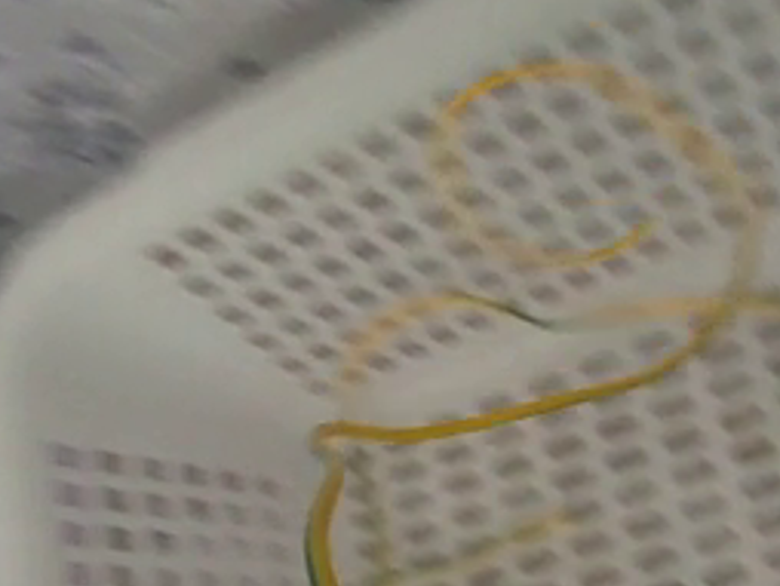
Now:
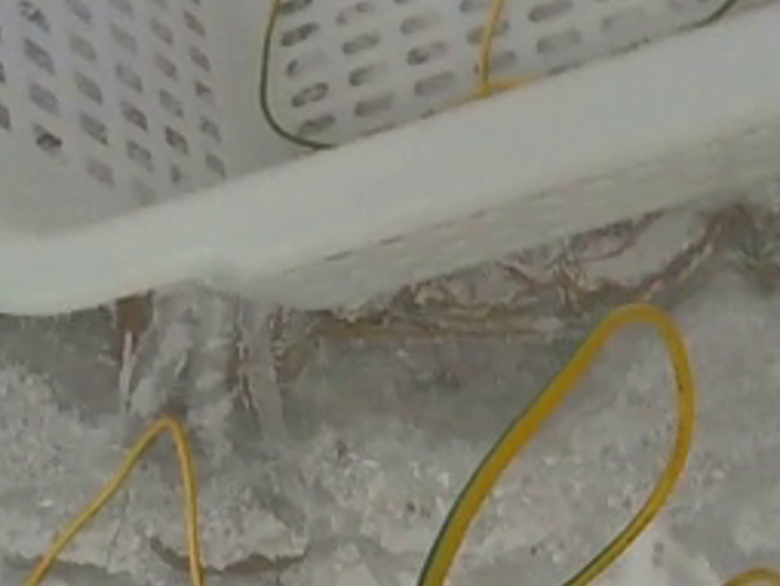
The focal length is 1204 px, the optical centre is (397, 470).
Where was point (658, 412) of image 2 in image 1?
out of view
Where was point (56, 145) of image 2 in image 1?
out of view
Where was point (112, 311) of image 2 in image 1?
out of view
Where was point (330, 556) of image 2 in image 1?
out of view
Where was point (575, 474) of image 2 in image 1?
out of view
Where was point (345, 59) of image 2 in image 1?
out of view
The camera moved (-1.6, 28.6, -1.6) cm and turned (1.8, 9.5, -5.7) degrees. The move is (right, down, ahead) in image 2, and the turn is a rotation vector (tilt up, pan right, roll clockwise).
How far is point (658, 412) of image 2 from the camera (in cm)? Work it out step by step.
In image 1: out of view, so can't triangulate
Depth by eye ≈ 26.4 cm
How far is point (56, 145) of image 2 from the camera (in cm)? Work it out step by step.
In image 1: out of view, so can't triangulate
Depth by eye ≈ 23.5 cm
